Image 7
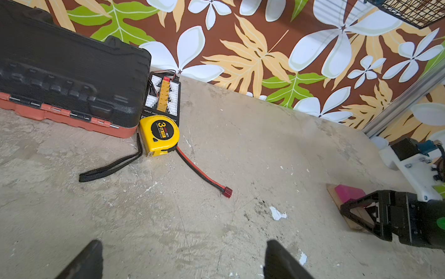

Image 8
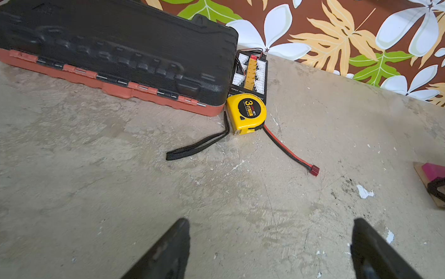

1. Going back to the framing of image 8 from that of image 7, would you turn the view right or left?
left
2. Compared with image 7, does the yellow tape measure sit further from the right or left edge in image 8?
left
